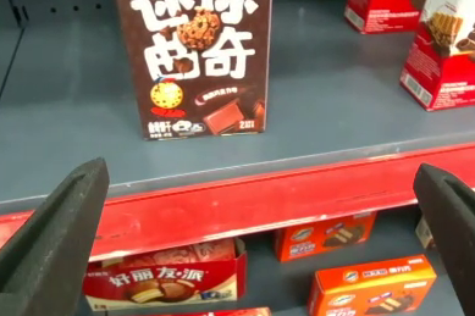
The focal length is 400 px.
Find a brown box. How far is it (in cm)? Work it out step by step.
Position in the image: (193, 7)
Edge pixels: (128, 53), (268, 53)
Size in the image = 268 - 128 = 140 px
Physical size ≈ 8.7 cm
Distance from the camera = focal length · physical size / size in the image = 400 · 8.7 / 140 = 24.9 cm
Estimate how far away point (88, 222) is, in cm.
10.3
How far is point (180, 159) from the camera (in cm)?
27.9
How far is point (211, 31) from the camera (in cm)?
24.2
